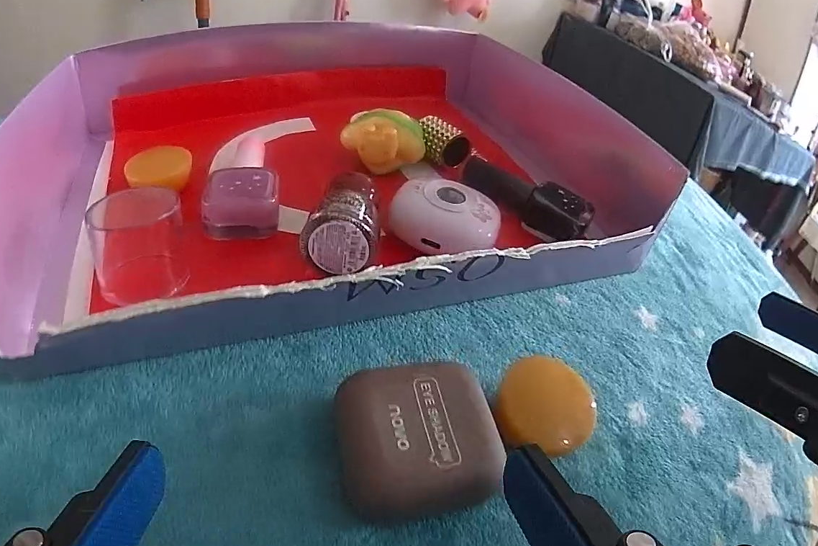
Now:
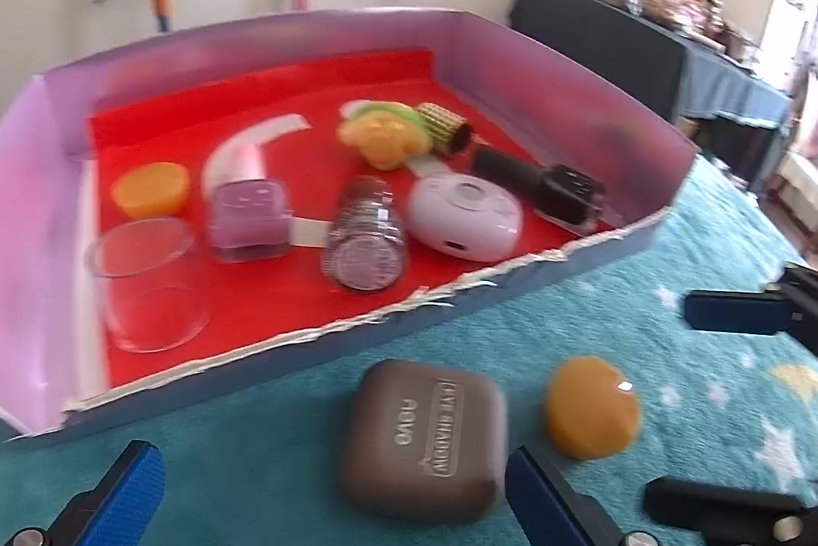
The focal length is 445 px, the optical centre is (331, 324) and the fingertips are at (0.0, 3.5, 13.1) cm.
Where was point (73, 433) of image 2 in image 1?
[45, 364]
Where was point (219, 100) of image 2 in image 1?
[236, 97]
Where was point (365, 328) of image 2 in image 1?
[315, 293]
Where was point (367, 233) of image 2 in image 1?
[342, 218]
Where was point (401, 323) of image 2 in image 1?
[354, 299]
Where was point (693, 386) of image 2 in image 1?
[665, 406]
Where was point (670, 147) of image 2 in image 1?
[662, 173]
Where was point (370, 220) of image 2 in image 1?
[346, 207]
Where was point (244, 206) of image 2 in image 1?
[238, 188]
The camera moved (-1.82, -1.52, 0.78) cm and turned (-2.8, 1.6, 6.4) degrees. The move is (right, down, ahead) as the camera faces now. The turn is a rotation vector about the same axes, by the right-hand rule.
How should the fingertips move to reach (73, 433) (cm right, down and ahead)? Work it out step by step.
Match in image 1: (45, 364)
Lens distortion: large, but it mostly cancels out here
With the camera's turn undone = (45, 364) rotated by (2.8, -1.6, -6.4) degrees = (34, 375)
Disparity in y = 375 − 433 = -58 px
Pixels from centre = 375 − 324 = 51 px
Depth = (focal length × move down − pixels from centre × move ahead) ÷ disparity = (445 × (-1.52) − 51 × 0.78) ÷ (-58) = (-676.4 − 39.78) ÷ (-58) = -716.18 ÷ (-58) = 12.3 cm
Right of the camera ≈ -8.3 cm
Down from the camera ≈ 3.5 cm
Offset = (right, down, depth) − fingertips = (-8.3, 3.5, 12.3) − (0.0, 3.5, 13.1) = (-8.3, 0.0, -0.8) cm
Between the fingers? no
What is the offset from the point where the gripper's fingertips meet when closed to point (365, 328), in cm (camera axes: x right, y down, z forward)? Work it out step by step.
Match in image 1: (315, 293)
Lens distortion: small
With the camera's turn undone = (315, 293) rotated by (2.8, -1.6, -6.4) degrees = (298, 274)
Disparity in x = 298 − 365 = -67 px
Pixels from centre = 298 − 331 = -33 px
Depth = (focal length × move right − pixels from centre × move ahead) ÷ disparity = (445 × (-1.82) − (-33) × 0.78) ÷ (-67) = (-809.9 − (-25.74)) ÷ (-67) = -784.16 ÷ (-67) = 11.7 cm
Right of the camera = (x − centre x) × depth ÷ focal length = (365 − 331) × 11.7 ÷ 445 = 0.9 cm
Down from the camera = (y − centre y) × depth ÷ focal length = (328 − 324) × 11.7 ÷ 445 = 0.1 cm
Offset = (right, down, depth) − fingertips = (0.9, 0.1, 11.7) − (0.0, 3.5, 13.1) = (0.9, -3.4, -1.4) cm
Between the fingers? no
